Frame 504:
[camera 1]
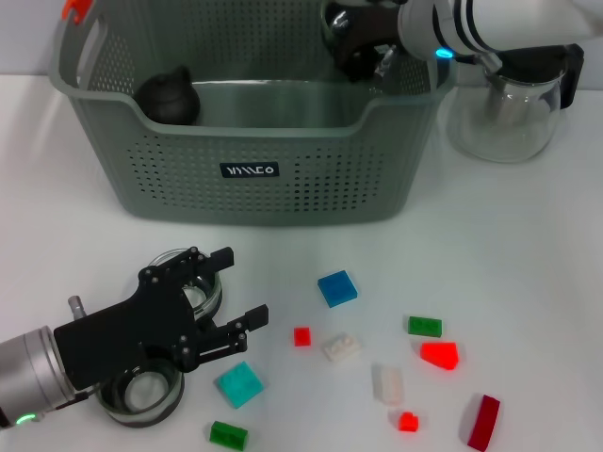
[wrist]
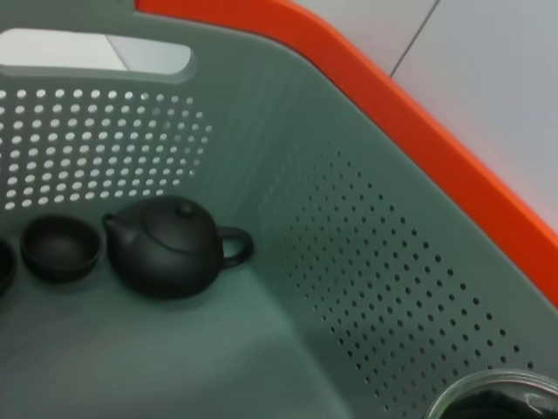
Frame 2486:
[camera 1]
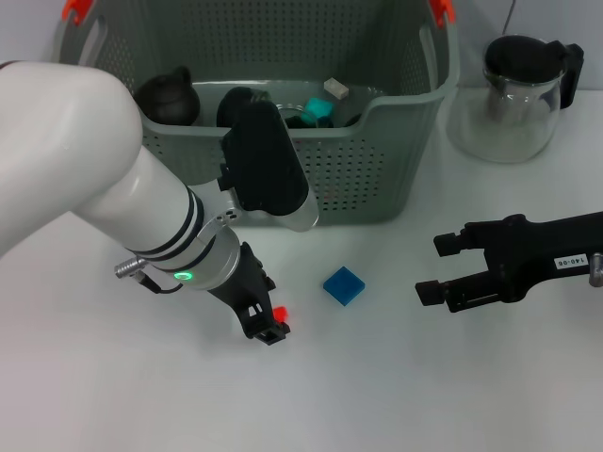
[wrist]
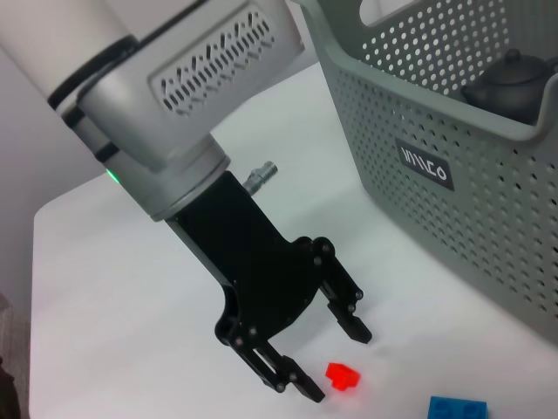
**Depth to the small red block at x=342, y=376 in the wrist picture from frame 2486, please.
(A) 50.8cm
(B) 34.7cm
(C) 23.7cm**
B

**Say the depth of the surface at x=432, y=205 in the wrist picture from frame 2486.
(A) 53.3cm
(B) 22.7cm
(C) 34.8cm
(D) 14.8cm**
C

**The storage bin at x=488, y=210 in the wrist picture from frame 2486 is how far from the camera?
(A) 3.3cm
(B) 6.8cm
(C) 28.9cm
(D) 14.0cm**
C

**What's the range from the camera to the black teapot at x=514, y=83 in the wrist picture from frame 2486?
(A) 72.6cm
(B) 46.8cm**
B

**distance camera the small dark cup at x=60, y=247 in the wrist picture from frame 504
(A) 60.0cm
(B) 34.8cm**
B

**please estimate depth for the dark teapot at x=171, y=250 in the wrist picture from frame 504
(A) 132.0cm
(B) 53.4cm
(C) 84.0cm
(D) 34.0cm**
D

